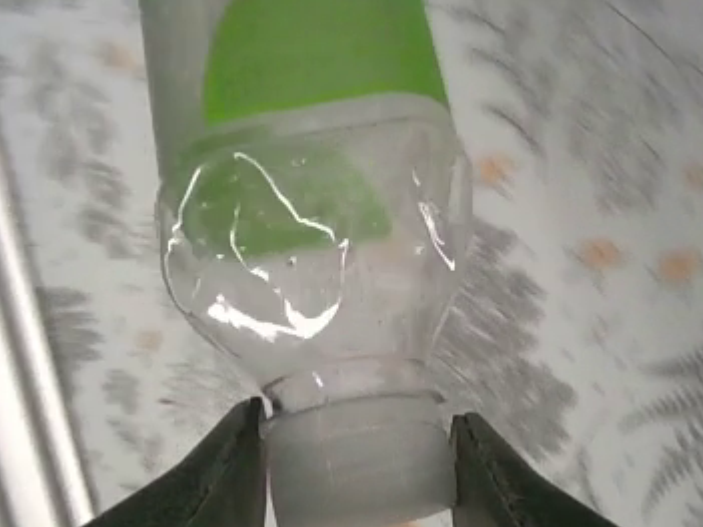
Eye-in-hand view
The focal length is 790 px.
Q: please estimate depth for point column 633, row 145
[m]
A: Around 0.354 metres.
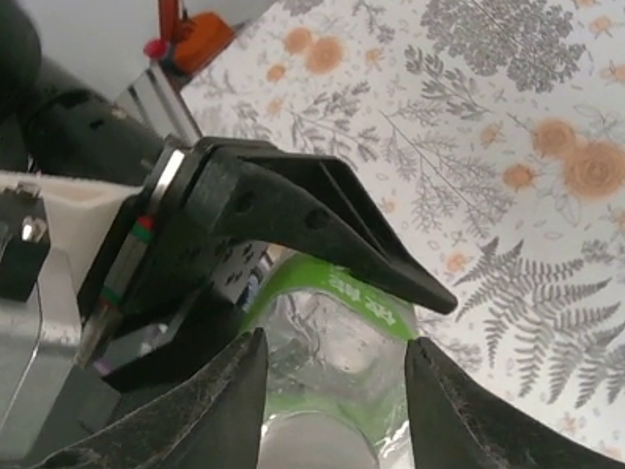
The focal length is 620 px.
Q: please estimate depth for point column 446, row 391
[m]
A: Around 0.100 metres.
